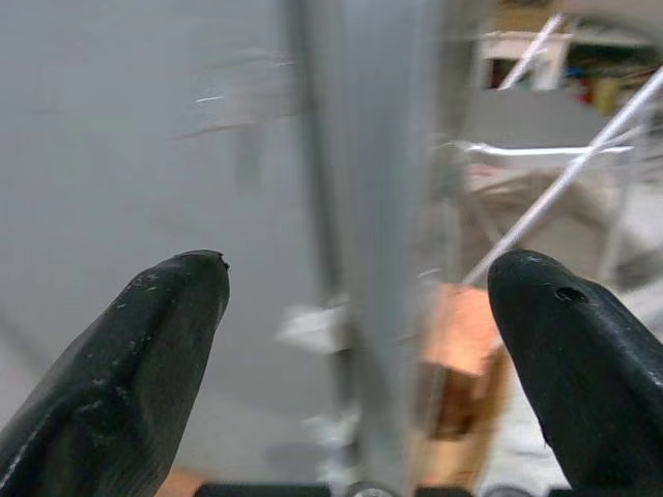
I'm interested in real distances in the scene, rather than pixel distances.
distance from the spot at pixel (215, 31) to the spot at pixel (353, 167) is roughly 69mm
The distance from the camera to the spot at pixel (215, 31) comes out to 147mm.
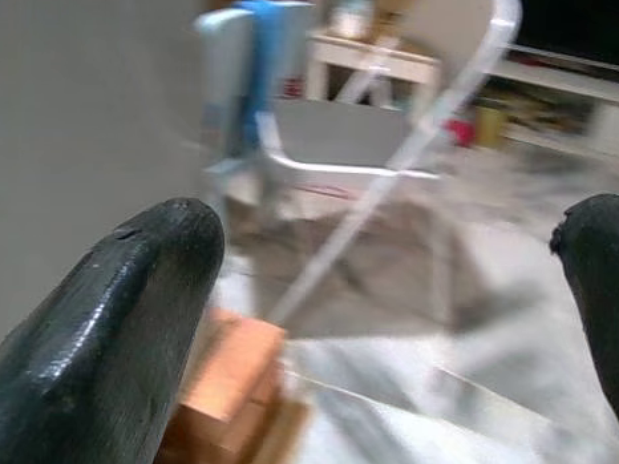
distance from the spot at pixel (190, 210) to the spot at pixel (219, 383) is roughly 803mm
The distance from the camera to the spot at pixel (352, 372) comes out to 1131mm.
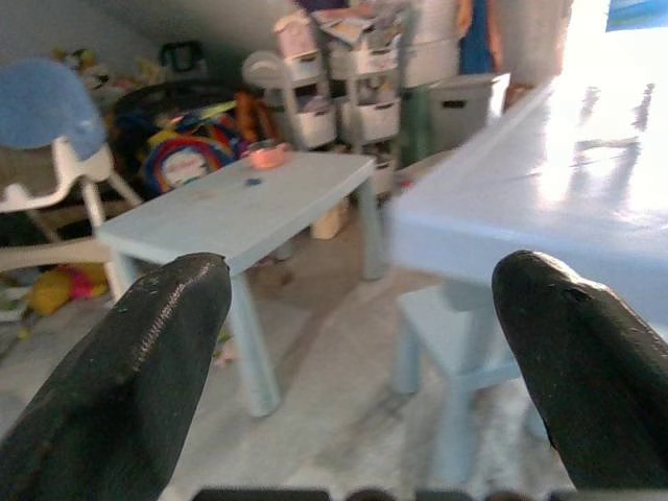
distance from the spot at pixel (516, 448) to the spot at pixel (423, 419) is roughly 209mm
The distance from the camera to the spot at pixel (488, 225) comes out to 290mm.
